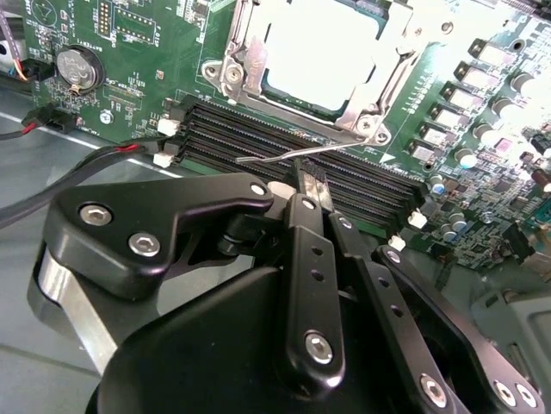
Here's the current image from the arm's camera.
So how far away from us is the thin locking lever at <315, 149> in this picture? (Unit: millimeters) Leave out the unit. 184
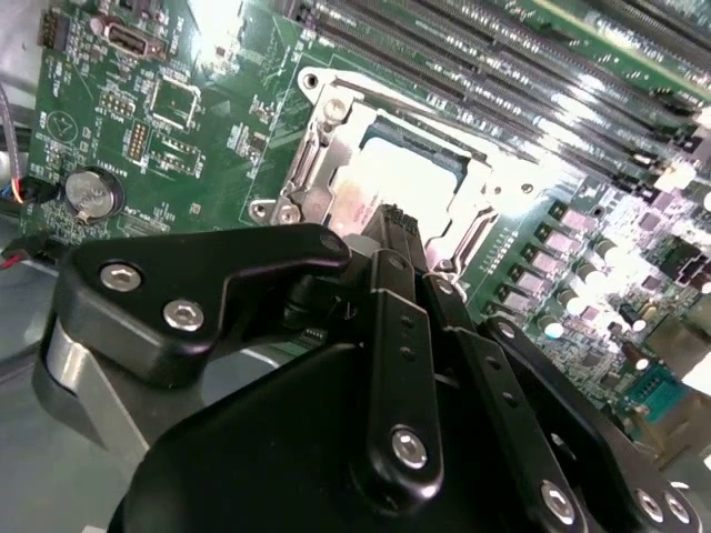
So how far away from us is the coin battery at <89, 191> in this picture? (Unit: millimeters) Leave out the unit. 180
